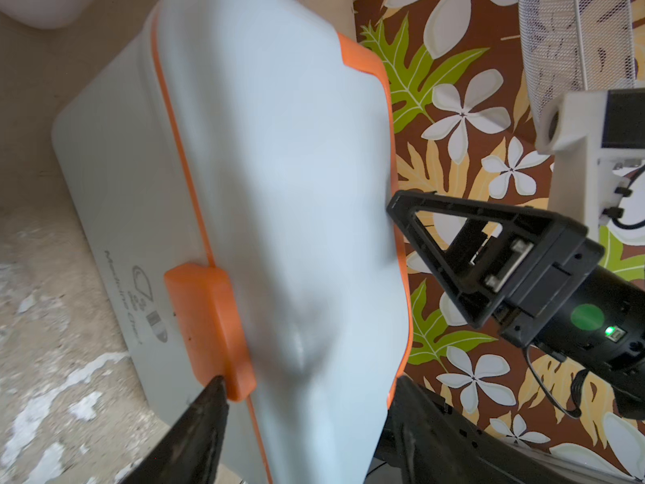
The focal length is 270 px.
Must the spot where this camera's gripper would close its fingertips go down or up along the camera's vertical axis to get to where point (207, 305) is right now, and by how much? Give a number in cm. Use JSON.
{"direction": "up", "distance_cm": 2.9}

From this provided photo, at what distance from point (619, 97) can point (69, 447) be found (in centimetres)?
36.4

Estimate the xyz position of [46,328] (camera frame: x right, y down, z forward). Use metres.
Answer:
(-0.157, 0.046, 0.148)

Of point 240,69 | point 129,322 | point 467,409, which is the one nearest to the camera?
point 240,69

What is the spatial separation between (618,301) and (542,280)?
0.060 m

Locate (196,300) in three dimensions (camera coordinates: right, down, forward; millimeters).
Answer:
(-45, 20, 95)

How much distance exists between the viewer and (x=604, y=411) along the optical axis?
502mm

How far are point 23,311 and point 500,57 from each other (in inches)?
26.22

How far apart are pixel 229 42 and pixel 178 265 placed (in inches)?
3.07

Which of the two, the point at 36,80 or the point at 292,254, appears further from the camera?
the point at 36,80

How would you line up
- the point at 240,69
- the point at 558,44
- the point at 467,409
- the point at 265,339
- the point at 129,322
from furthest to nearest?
1. the point at 467,409
2. the point at 558,44
3. the point at 129,322
4. the point at 265,339
5. the point at 240,69

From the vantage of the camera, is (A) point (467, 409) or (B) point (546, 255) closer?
(B) point (546, 255)

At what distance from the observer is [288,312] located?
0.095m

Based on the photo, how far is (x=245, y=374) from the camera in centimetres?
10.1

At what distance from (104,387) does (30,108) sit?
162 mm

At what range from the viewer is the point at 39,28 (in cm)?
14.4

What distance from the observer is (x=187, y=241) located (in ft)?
0.328

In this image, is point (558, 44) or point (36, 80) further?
point (558, 44)

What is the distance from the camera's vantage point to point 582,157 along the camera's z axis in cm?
16.1

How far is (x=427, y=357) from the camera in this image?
653 millimetres

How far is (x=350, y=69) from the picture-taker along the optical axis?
0.125m

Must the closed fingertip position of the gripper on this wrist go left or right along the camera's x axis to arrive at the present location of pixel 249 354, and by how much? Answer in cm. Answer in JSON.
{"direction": "left", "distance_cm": 2.4}

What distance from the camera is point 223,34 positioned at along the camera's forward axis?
0.073 meters

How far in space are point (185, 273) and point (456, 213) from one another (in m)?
0.137

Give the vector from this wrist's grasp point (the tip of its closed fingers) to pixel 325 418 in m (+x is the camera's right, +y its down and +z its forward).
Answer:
(0.005, 0.018, 0.016)

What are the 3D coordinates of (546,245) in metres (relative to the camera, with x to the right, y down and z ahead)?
(0.105, 0.001, 0.132)

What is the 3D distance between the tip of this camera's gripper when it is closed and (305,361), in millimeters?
10
